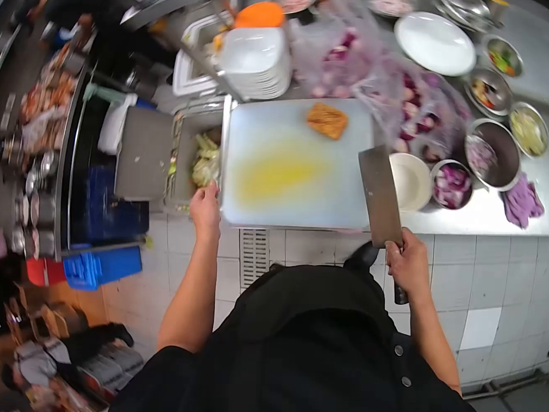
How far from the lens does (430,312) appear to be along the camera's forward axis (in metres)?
0.368

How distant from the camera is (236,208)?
2.296 feet

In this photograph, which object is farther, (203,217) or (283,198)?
(283,198)

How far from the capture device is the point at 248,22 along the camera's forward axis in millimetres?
578

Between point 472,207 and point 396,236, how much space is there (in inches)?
13.21

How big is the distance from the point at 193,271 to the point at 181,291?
4.6 centimetres

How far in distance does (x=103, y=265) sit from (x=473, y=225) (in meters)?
2.006

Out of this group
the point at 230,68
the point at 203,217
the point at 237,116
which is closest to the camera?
the point at 203,217

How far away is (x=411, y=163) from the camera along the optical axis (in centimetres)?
57.0

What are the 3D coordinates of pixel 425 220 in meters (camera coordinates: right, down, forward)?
(0.397, 0.033, 0.588)

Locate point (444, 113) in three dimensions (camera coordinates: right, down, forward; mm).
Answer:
(409, -236, 495)

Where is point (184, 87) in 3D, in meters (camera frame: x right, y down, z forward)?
(-0.428, -0.560, 1.060)

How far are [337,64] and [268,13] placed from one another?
24.6 centimetres

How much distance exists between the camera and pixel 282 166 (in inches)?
26.09

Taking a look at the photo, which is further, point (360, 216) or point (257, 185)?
point (257, 185)

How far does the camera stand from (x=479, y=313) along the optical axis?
48.73 inches

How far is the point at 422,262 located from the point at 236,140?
1.826 feet

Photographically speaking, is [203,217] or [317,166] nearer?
[203,217]

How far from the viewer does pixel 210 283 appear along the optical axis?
0.479 m

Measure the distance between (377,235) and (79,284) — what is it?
1.968 meters

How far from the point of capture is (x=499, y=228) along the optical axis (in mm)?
529

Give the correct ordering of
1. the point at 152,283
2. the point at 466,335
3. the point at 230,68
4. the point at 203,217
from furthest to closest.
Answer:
the point at 152,283 → the point at 466,335 → the point at 230,68 → the point at 203,217

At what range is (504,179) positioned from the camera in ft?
1.711
